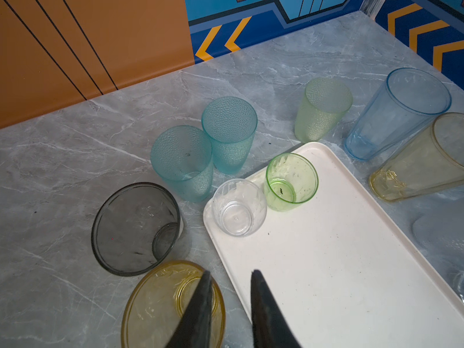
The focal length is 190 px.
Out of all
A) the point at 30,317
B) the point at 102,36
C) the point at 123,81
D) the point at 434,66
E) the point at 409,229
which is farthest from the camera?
the point at 434,66

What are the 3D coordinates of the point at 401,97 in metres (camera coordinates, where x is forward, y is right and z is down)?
(0.310, 0.272, -0.115)

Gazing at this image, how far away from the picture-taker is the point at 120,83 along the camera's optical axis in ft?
1.532

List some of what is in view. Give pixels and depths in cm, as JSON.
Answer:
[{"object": "short yellow tumbler", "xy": [157, 304], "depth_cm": 16.9}]

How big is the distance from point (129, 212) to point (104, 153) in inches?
8.56

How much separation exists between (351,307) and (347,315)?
0.013 m

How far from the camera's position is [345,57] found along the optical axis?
505 millimetres

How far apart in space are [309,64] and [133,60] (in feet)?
1.398

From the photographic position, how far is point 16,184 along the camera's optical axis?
1.154ft

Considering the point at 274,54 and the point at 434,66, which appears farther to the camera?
the point at 434,66

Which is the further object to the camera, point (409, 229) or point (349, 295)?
point (409, 229)

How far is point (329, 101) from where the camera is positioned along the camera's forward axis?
0.348 m

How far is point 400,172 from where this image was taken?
0.292 meters

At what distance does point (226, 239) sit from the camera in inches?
12.44

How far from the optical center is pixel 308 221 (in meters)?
0.330

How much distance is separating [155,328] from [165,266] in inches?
1.72

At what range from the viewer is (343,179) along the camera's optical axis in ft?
1.194

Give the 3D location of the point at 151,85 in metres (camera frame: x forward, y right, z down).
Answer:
(0.455, -0.190, -0.195)
